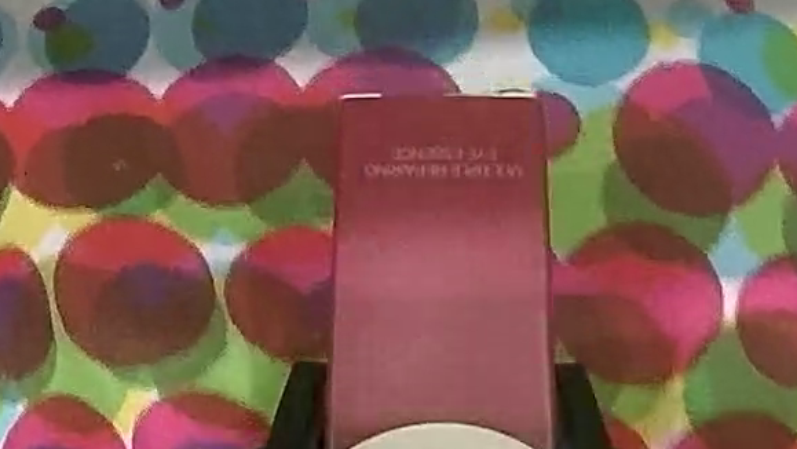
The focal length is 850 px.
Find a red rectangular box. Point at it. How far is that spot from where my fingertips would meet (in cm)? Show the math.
Where the fingertips would meet: pixel (438, 396), depth ≈ 13.1 cm
Red rectangular box: pixel (439, 356), depth ≈ 9.9 cm
Ahead = object depth − fingertip depth = 9.9 − 13.1 = -3.2 cm
Right of the fingertips ≈ 0.0 cm
Down from the fingertips ≈ -1.3 cm
Total distance = √(ahead² + right² + down²) = √((-3.2)² + 0.0² + (-1.3)²) = 3.5 cm
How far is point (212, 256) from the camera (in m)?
0.151
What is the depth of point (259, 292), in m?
0.148
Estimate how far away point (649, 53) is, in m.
0.167
